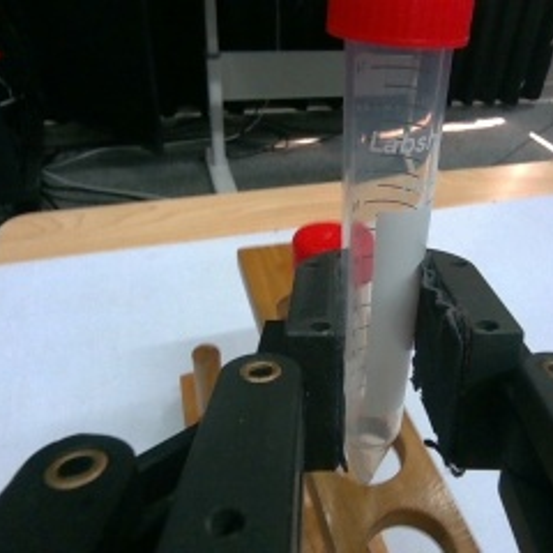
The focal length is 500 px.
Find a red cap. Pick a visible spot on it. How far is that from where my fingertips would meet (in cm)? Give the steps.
Where the fingertips would meet: pixel (376, 310), depth ≈ 11.4 cm
Red cap: pixel (390, 28), depth ≈ 6.8 cm
Forward = object depth - fingertip depth = 6.8 - 11.4 = -4.6 cm
Right of the fingertips ≈ -0.2 cm
Down from the fingertips ≈ -4.1 cm
Total distance = sqrt(forward^2 + right^2 + down^2) = sqrt((-4.6)^2 + (-0.2)^2 + (-4.1)^2) = 6.2 cm
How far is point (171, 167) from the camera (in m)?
1.747
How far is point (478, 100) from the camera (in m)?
2.421
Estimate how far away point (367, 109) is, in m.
0.070
